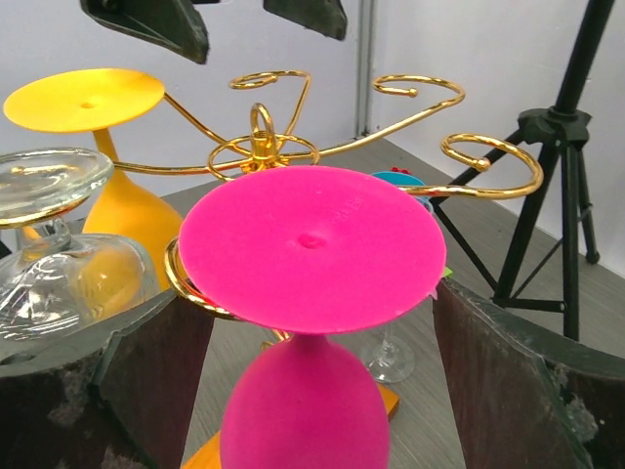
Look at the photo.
Of the surface at (457,253) and the surface at (433,45), which has the smaller depth?
The surface at (457,253)
Of the surface at (395,449) and the surface at (184,132), which has the smaller depth?
The surface at (395,449)
Of the surface at (314,81) and the surface at (193,373), which has the smaller depth?
The surface at (193,373)
What depth does the camera see the surface at (424,51) at?
80.8 centimetres
what is distance between the surface at (424,51) and the surface at (433,45)
2.6 centimetres
Length of the straight line joining the surface at (314,81) and the surface at (193,373)?
87.8 centimetres
How far apart, point to point, are the surface at (395,449) and the surface at (457,253)?
32.8 centimetres
